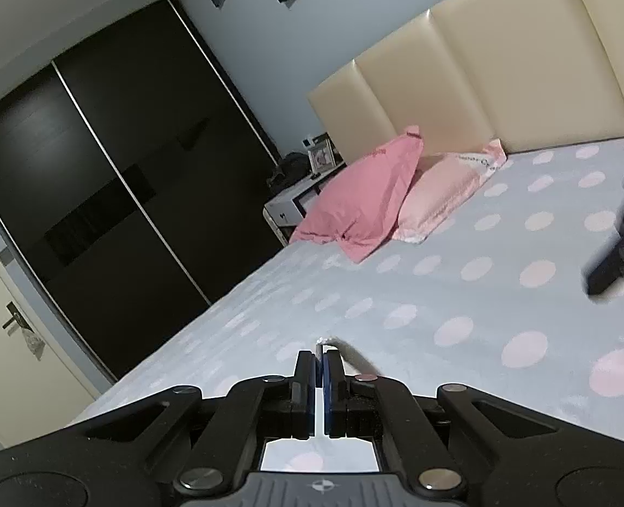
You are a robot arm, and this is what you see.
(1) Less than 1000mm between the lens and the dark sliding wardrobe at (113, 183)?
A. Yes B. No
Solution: B. No
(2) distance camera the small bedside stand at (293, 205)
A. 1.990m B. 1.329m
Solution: A. 1.990m
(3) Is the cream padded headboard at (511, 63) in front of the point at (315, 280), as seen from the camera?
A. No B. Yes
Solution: B. Yes
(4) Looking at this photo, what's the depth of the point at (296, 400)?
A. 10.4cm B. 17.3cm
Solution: A. 10.4cm
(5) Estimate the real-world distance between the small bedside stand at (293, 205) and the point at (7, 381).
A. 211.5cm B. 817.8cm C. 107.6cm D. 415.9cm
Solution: A. 211.5cm
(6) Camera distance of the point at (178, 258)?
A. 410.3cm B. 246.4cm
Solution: B. 246.4cm
